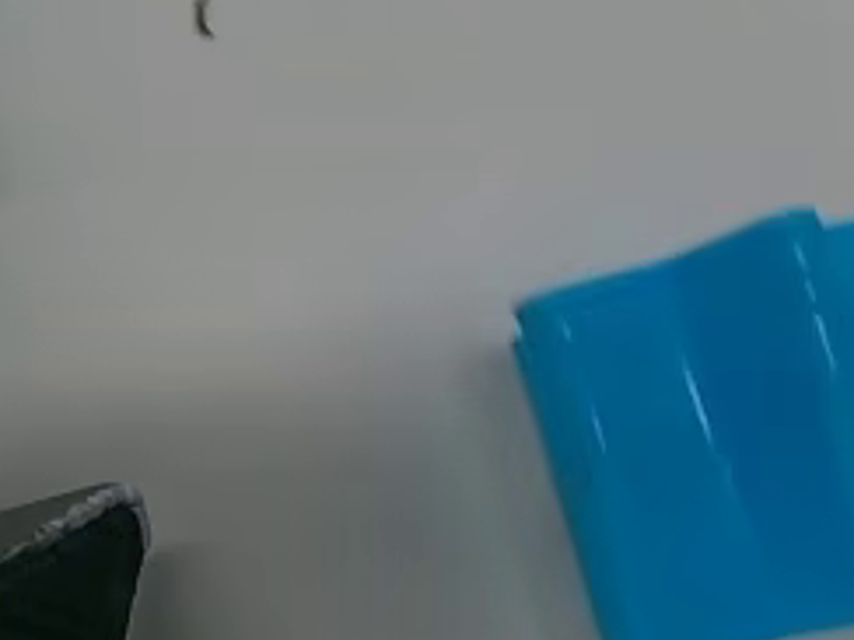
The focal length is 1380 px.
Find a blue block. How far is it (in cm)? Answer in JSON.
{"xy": [750, 442], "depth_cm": 10.2}
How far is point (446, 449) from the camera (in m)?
0.12
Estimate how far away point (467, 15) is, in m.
0.13
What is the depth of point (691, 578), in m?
0.10
